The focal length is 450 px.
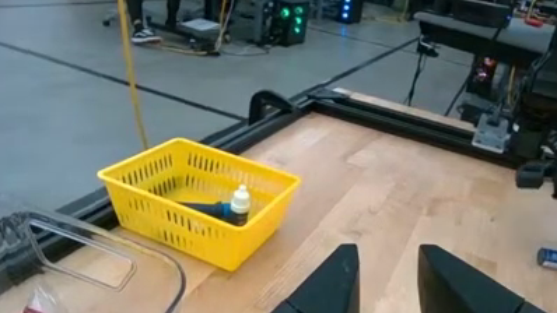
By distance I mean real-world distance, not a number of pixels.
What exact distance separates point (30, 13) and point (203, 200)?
16.695 ft

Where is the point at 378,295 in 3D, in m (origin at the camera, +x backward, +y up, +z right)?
(-0.389, -0.124, 0.089)

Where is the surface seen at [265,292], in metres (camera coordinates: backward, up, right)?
(-0.385, -0.116, -0.011)

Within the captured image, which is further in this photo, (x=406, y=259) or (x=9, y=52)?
(x=9, y=52)

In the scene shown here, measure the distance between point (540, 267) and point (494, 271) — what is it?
5.9 centimetres

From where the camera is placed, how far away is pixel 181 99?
3.171 m

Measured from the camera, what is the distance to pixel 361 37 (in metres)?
5.434

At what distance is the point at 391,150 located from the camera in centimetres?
68.9

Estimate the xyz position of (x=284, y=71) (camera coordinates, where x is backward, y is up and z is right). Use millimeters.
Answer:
(-4062, 739, 69)

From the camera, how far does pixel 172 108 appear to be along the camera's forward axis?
9.855ft

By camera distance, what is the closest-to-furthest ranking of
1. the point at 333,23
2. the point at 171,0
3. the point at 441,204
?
the point at 441,204 → the point at 171,0 → the point at 333,23

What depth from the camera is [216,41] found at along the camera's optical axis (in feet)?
14.241

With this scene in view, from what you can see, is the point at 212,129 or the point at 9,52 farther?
the point at 9,52

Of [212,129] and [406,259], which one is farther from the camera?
[212,129]

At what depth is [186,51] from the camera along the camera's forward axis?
4301mm

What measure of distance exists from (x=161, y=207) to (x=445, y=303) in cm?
34.5

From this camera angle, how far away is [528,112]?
2.162 feet

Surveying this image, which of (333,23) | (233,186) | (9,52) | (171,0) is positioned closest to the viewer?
(233,186)

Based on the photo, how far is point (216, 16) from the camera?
15.412 ft

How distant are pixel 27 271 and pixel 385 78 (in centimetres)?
398.8

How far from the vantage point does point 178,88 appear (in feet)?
11.078

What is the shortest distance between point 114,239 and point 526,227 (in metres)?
0.456

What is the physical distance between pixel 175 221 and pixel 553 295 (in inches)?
14.27
